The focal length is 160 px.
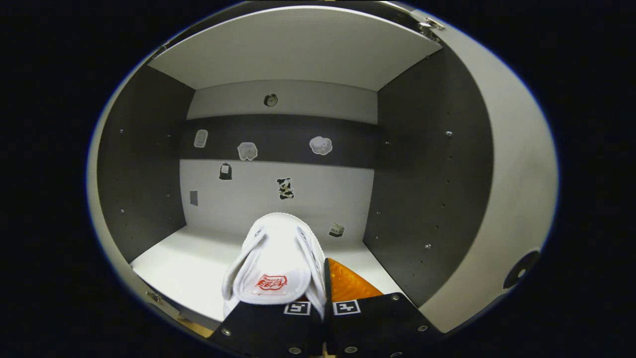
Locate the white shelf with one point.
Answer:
(179, 268)

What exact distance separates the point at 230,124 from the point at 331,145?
234mm

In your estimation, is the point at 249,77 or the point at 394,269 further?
the point at 249,77

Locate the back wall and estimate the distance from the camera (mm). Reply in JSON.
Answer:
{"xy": [285, 189], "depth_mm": 335}

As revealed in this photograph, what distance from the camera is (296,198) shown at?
0.34 metres

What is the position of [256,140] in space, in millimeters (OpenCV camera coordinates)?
(-131, -102, 308)

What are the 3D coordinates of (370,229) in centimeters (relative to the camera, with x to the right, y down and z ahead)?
(11.7, 12.0, 33.1)

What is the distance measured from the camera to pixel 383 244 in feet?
0.87

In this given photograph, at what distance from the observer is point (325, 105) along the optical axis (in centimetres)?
30.4

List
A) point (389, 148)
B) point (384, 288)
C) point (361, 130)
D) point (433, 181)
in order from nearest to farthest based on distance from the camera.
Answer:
point (433, 181), point (384, 288), point (389, 148), point (361, 130)

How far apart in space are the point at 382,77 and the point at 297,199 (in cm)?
35.3

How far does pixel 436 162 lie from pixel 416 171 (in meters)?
0.04

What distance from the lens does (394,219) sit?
23.8 cm

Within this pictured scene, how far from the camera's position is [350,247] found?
342mm

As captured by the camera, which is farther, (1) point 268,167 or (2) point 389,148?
(1) point 268,167

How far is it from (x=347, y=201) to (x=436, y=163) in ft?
0.74

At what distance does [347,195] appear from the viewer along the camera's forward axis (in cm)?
34.7

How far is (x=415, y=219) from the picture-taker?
0.600ft

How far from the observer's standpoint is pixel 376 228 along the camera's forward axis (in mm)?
301
